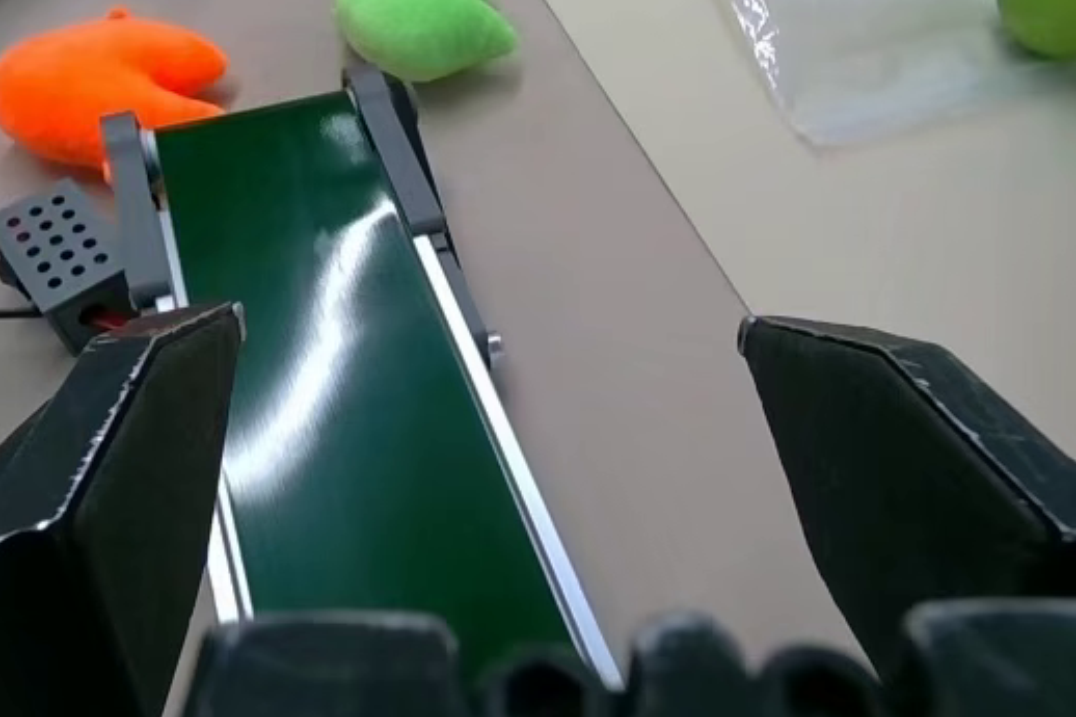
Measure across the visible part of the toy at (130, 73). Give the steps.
True size ~ 9.6 cm
Opposite edges: (2, 130), (205, 40)
Apparent size = sqrt((205 - 2)**2 + (130 - 40)**2) = 222 px
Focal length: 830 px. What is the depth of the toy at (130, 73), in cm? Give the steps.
Distance from the camera = focal length * true size / apparent size = 830 * 9.6 / 222 = 35.9 cm
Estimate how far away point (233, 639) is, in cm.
5.0
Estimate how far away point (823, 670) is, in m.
0.049
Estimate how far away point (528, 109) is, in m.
0.401
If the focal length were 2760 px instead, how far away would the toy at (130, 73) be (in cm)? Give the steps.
Distance from the camera = focal length * true size / apparent size = 2760 * 9.6 / 222 = 119.4 cm
